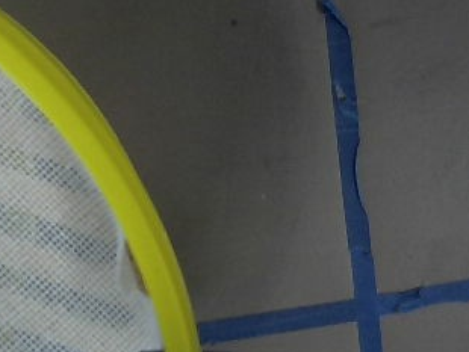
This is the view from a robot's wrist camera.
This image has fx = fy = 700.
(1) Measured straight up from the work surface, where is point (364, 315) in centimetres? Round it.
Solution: 0 centimeters
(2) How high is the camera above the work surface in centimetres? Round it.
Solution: 29 centimeters
